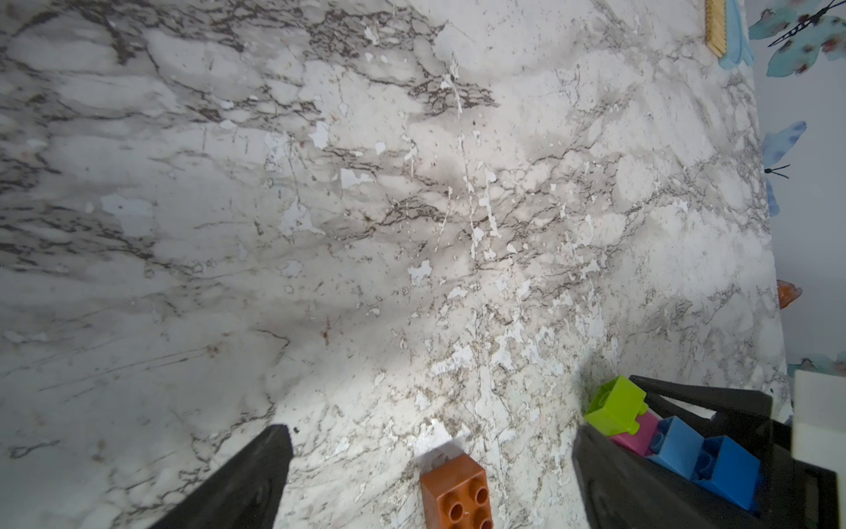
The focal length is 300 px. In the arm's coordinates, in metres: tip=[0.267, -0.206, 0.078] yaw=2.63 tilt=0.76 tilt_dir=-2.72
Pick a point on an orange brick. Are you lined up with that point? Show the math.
Orange brick: at (455, 493)
Spot straight below the gripper: (364, 388)
Gap right in the picture ≈ 0.045 m
Gap up in the picture ≈ -0.052 m
Picture right, in the arm's axes = (cos(yaw), sin(yaw)) = (cos(2.63), sin(2.63)) = (-0.872, 0.490)
Picture up, in the arm's axes = (-sin(yaw), cos(yaw)) = (-0.490, -0.872)
Move = gap right · picture right + gap up · picture up = 0.045 · (-0.872, 0.490) + (-0.052) · (-0.490, -0.872) = (-0.014, 0.067) m
Goal = tip + move = (0.267, -0.206) + (-0.014, 0.067) = (0.253, -0.139) m
Distance to move = √((-0.014)² + 0.067²) = 0.068 m
Lined up (within 0.02 m)? 0.068 ≥ 0.02, so no
